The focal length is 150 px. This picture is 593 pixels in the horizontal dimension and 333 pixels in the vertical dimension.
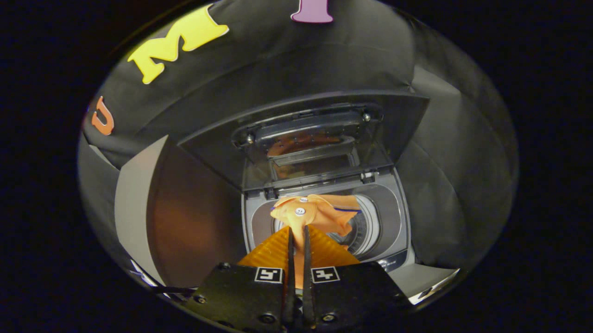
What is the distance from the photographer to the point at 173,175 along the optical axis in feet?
0.602

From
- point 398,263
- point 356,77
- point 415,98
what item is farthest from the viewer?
point 356,77

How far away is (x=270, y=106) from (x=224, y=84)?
44.0 cm

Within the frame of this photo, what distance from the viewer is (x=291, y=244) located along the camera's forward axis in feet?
0.341

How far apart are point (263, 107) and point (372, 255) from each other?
13.94 inches

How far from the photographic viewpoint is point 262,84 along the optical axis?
18.25 inches

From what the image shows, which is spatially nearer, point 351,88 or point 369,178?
point 369,178

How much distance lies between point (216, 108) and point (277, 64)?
31.1 centimetres

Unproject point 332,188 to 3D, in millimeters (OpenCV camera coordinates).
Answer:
(64, 44, 292)

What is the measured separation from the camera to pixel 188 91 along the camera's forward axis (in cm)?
33.6

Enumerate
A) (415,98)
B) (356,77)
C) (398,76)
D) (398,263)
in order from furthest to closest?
(356,77), (398,76), (398,263), (415,98)

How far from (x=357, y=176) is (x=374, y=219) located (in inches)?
4.90

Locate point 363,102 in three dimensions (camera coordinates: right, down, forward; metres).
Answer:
(0.067, -0.081, 0.135)

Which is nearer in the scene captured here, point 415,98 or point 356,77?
point 415,98

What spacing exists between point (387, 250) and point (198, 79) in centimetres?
75.5

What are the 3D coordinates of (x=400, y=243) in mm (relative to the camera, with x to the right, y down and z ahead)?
(217, 187, 225)

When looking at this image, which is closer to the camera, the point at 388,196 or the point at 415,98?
the point at 415,98

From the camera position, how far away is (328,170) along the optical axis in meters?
0.276

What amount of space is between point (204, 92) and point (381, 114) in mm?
553

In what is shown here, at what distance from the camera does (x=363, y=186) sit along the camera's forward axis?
0.928 ft

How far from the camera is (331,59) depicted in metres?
0.401

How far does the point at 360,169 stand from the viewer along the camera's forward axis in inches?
11.22

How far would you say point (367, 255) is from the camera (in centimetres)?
24.3
